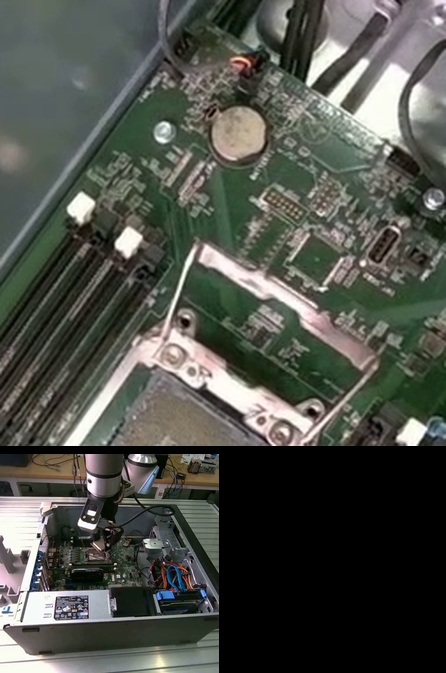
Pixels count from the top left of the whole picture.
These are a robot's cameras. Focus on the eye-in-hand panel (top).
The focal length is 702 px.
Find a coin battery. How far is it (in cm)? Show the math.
Position in the image: (240, 132)
Opposite edges: (209, 134), (268, 134)
Apparent span = 268 - 209 = 59 px
True span: about 2.1 cm
Distance = focal length * true span / apparent span = 702 * 2.1 / 59 = 25.0 cm
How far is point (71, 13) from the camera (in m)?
0.189
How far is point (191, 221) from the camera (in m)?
0.254
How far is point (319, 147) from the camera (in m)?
0.254
